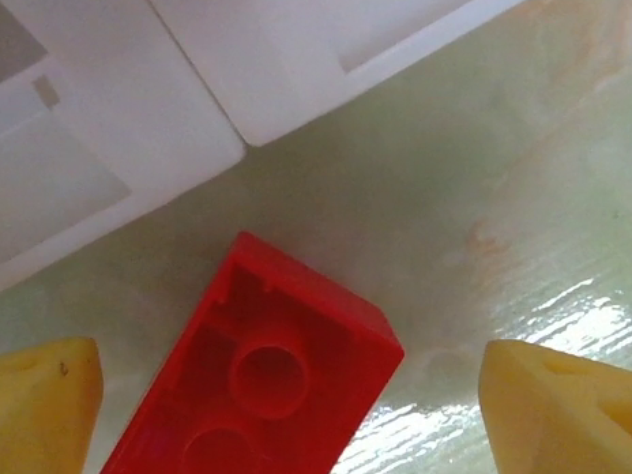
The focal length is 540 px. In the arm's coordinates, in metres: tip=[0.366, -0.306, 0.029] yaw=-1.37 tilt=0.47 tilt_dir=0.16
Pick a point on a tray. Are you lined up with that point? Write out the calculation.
Tray: at (162, 98)
Going straight down, the gripper lands at: (289, 331)
Error right in the picture ≈ -0.016 m
Error up in the picture ≈ 0.039 m
Picture right, in the arm's axes = (cos(yaw), sin(yaw)) = (cos(-1.37), sin(-1.37)) = (0.199, -0.980)
Picture up, in the arm's axes = (-sin(yaw), cos(yaw)) = (0.980, 0.199)
Move = error right × picture right + error up × picture up = -0.016 × (0.199, -0.980) + 0.039 × (0.980, 0.199) = (0.035, 0.023) m
Goal = tip + move = (0.366, -0.306) + (0.035, 0.023) = (0.401, -0.283) m
Distance to move = √(0.035² + 0.023²) = 0.042 m
Lined up (within 0.02 m)? 0.042 ≥ 0.02, so no
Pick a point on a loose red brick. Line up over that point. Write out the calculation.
Loose red brick: at (258, 384)
Going straight down, the gripper lands at: (289, 331)
Error right in the picture ≈ -0.005 m
Error up in the picture ≈ -0.005 m
Picture right, in the arm's axes = (cos(yaw), sin(yaw)) = (cos(-1.37), sin(-1.37)) = (0.199, -0.980)
Picture up, in the arm's axes = (-sin(yaw), cos(yaw)) = (0.980, 0.199)
Move = error right × picture right + error up × picture up = -0.005 × (0.199, -0.980) + (-0.005) × (0.980, 0.199) = (-0.006, 0.004) m
Goal = tip + move = (0.366, -0.306) + (-0.006, 0.004) = (0.360, -0.302) m
Distance to move = √((-0.006)² + 0.004²) = 0.007 m
Lined up before the move (within 0.02 m)? 0.007 < 0.02, so yes
